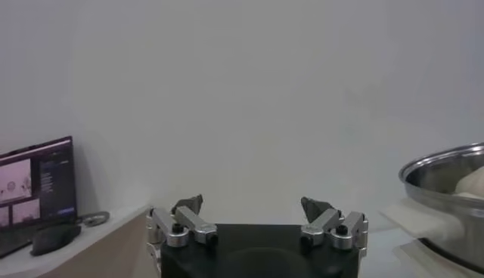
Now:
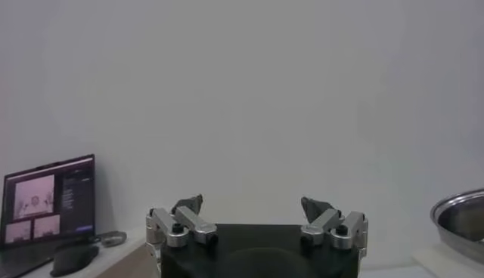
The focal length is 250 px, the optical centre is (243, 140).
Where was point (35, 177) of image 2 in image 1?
[9, 162]
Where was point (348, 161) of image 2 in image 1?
[327, 133]
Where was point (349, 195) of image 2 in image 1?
[329, 166]
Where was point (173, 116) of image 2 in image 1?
[152, 94]
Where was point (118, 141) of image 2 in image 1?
[96, 122]
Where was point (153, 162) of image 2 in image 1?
[133, 142]
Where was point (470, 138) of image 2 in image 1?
[441, 107]
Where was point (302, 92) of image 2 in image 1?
[282, 66]
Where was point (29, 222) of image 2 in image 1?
[6, 208]
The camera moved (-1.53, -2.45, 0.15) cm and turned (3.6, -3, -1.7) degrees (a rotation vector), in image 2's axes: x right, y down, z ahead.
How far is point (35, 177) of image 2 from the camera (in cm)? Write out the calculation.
Match in image 1: (9, 162)
Lens distortion: small
With the camera's turn undone = (9, 162) rotated by (-3.6, 3, 1.7) degrees = (30, 170)
Disparity in y = 170 - 177 = -7 px, too small to triangulate
Depth ≈ 81.6 cm
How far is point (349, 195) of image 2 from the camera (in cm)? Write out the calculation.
Match in image 1: (329, 166)
Lens distortion: small
With the camera's turn undone = (329, 166) rotated by (-3.6, 3, 1.7) degrees = (344, 186)
Disparity in y = 186 - 195 = -9 px, too small to triangulate
Depth ≈ 63.6 cm
